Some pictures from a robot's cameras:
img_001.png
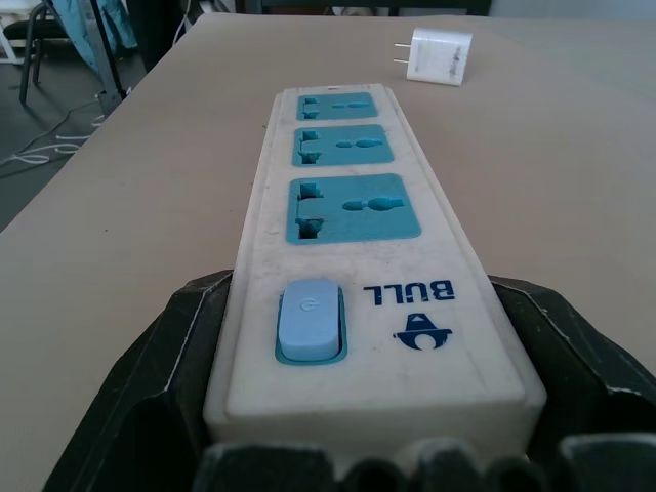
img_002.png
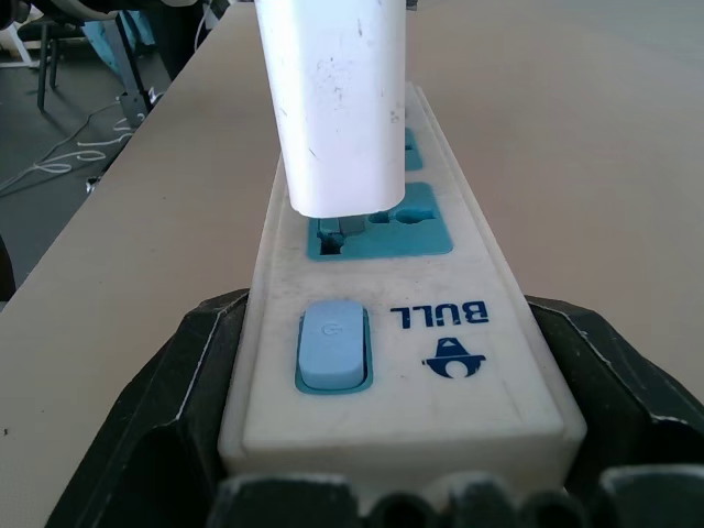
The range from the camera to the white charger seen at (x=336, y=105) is 72 mm.
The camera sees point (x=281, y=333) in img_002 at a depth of 79 mm.
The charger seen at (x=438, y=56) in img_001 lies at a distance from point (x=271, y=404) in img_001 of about 316 mm.
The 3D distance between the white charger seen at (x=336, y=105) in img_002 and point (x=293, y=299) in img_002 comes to 37 mm.
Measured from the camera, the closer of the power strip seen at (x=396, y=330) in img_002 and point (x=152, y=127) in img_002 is the power strip seen at (x=396, y=330) in img_002.
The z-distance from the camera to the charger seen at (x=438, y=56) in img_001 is 310 mm.
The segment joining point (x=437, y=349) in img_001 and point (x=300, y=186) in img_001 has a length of 67 mm.
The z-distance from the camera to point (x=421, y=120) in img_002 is 153 mm.
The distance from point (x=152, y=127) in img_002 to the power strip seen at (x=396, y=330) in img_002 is 236 mm.
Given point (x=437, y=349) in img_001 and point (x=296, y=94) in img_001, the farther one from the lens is point (x=296, y=94) in img_001.
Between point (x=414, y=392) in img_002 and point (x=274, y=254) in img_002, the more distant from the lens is point (x=274, y=254) in img_002.
